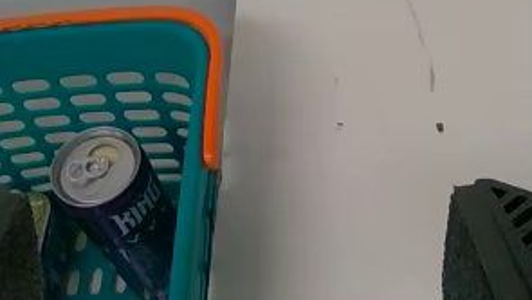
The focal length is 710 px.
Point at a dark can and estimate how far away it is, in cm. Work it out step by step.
Location: (105, 185)
Endpoints: (94, 241), (159, 185)
Apparent span = sqrt((159 - 94)^2 + (241 - 185)^2) = 86 px
True span: about 5.2 cm
Distance = focal length * true span / apparent span = 710 * 5.2 / 86 = 42.9 cm
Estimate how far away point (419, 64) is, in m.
0.435
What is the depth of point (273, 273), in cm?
37.4
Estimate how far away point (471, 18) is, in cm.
44.8
